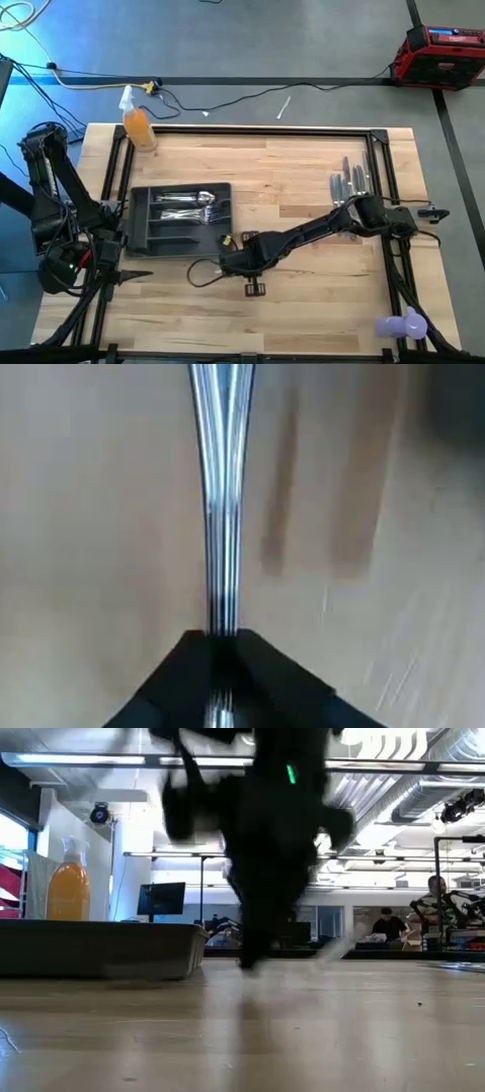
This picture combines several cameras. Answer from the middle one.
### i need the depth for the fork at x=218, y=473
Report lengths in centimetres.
Roughly 10.6 centimetres.

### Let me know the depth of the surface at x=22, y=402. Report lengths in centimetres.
Maybe 11.2 centimetres.

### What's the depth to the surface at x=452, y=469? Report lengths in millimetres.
130 millimetres, roughly.

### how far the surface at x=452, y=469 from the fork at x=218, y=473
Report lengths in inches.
Just about 2.4 inches.

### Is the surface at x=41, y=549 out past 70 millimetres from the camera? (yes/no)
Yes.

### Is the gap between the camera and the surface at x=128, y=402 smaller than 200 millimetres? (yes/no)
Yes.

